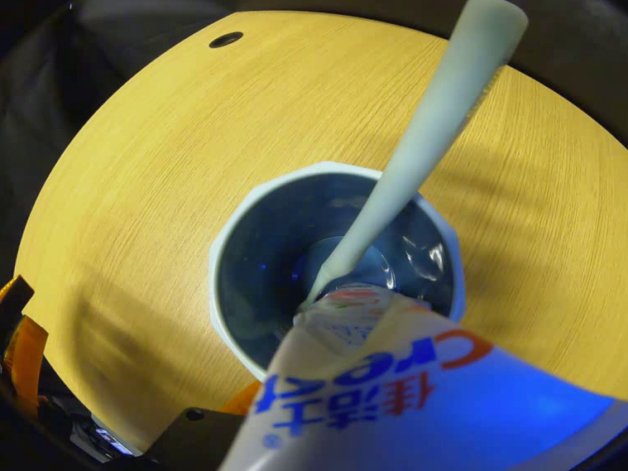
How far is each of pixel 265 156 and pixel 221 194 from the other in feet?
0.160

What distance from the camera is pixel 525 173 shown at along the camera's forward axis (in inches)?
6.79

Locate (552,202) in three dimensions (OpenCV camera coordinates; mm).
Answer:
(208, -34, 162)

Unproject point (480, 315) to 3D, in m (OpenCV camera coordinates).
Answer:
(0.116, 0.065, 0.153)

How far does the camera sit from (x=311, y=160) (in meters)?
0.198

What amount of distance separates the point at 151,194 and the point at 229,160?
0.085 meters

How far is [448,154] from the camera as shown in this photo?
0.186 metres

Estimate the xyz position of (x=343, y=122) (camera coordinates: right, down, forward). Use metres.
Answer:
(0.023, -0.109, 0.205)

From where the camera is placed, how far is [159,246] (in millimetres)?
199

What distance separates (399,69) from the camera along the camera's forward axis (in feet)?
0.719

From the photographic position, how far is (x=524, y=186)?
16.9 cm

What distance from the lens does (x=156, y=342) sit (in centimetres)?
17.8

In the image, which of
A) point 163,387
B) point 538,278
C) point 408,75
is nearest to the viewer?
point 538,278

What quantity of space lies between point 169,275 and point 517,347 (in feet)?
0.926

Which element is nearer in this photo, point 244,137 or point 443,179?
point 443,179

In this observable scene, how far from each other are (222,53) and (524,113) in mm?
367

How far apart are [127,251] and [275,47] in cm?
31.0

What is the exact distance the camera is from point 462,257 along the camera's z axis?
0.543 feet

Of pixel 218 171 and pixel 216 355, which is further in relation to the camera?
pixel 218 171

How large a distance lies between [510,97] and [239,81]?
30.5 centimetres

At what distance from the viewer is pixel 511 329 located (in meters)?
0.145

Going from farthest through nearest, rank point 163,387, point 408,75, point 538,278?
point 408,75, point 163,387, point 538,278
